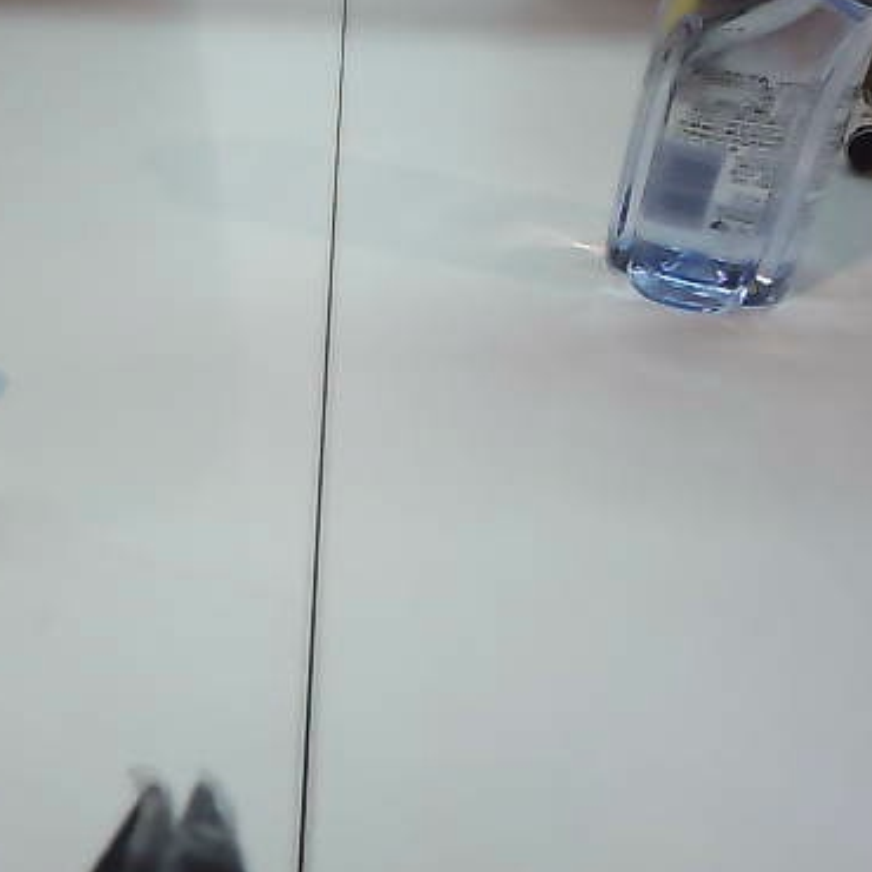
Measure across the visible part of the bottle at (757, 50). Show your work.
Real span ~ 5.7 cm
Edge pixels: (668, 25), (860, 81)
Span in pixels = sqrt((860 - 668)**2 + (81 - 25)**2) = 200 px
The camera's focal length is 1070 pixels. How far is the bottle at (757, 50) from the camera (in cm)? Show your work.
Depth = focal length * real span / span in pixels = 1070 * 5.7 / 200 = 30.5 cm
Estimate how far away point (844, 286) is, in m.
0.383
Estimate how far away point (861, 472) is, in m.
0.308
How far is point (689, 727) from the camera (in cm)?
24.1
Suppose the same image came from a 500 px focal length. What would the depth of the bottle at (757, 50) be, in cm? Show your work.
Depth = focal length * real span / span in pixels = 500 * 5.7 / 200 = 14.2 cm
